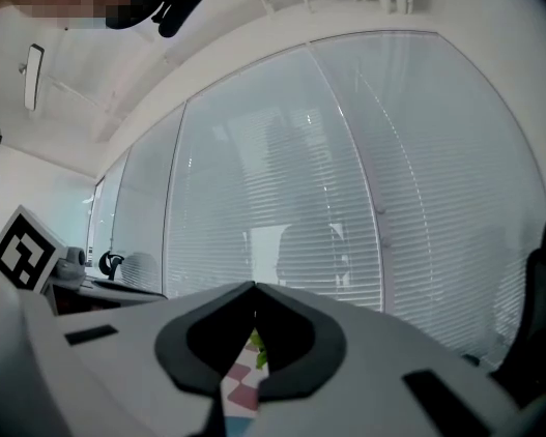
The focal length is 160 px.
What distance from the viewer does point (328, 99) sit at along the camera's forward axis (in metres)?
0.608

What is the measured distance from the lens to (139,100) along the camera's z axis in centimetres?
162.4

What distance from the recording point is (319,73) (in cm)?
64.5

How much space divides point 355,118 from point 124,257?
1898 mm

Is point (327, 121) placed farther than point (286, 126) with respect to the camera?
No

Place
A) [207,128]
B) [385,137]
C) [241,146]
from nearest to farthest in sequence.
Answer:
[385,137] → [241,146] → [207,128]

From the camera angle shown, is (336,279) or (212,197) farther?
(212,197)

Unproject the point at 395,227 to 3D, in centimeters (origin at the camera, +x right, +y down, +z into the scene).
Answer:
(41.0, 3.5, 46.0)

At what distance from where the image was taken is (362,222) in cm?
51.2

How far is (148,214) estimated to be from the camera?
3.089 ft

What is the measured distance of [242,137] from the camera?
29.17 inches

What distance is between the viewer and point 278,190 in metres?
0.634

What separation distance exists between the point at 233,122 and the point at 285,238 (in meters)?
0.709

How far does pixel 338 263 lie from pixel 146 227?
1.210m

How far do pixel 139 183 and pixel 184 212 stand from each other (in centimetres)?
78.3

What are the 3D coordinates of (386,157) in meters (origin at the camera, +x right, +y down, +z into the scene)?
(0.431, -0.218, 0.496)

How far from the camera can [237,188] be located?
0.702 m
